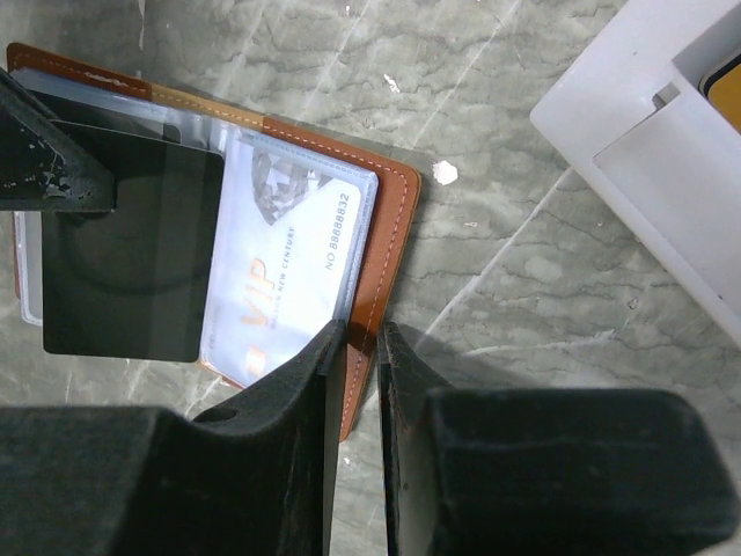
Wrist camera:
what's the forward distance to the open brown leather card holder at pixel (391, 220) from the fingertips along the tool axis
1.7 cm

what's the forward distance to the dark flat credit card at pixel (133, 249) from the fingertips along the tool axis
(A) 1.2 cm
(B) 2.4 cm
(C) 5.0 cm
(B)

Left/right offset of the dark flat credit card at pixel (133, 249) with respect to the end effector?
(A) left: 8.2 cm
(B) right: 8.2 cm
(A)

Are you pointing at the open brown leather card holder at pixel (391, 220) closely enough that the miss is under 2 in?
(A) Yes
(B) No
(A)

